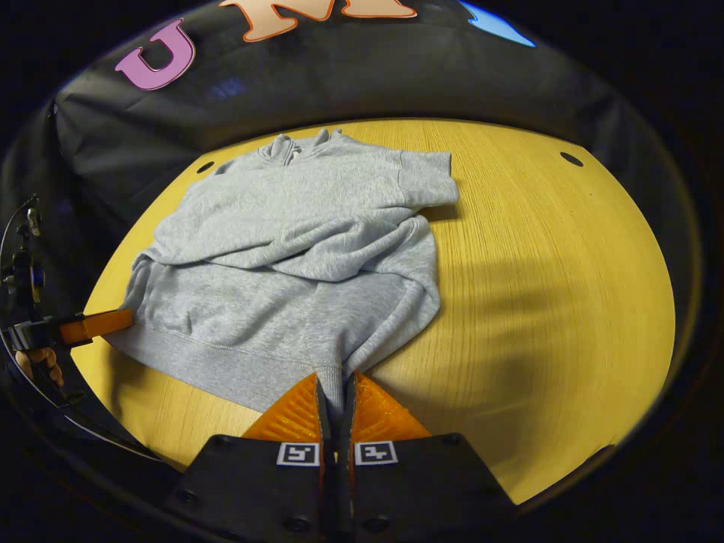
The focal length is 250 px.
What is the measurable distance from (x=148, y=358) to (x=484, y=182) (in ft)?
1.650

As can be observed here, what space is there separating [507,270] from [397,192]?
0.139 meters

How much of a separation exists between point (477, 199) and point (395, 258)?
0.158 metres

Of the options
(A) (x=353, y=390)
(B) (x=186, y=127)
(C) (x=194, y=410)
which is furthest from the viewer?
(B) (x=186, y=127)

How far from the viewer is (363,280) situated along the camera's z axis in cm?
20.1

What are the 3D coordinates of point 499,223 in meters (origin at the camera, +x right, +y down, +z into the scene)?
(0.159, -0.062, 0.241)

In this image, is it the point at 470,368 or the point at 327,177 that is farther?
the point at 327,177

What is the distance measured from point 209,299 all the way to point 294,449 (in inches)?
8.31

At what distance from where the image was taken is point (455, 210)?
0.859 feet

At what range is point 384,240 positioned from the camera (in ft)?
0.690

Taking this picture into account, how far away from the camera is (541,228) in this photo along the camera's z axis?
228 mm

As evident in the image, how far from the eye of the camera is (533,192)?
26.3cm

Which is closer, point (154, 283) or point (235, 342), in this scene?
point (235, 342)

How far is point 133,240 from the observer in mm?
376

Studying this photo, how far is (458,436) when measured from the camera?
2.54 inches

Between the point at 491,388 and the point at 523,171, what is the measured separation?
0.350 metres

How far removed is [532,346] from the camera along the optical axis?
0.161m

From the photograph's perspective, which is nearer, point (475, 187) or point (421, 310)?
point (421, 310)

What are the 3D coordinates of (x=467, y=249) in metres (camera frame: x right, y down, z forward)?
(0.108, -0.026, 0.229)

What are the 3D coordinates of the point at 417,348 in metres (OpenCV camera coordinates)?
(0.045, 0.068, 0.180)

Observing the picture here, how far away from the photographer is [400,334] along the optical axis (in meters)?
0.174

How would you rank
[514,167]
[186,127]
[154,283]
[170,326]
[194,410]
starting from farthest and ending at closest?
[186,127]
[514,167]
[154,283]
[170,326]
[194,410]

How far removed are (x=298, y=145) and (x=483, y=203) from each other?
1.203 ft
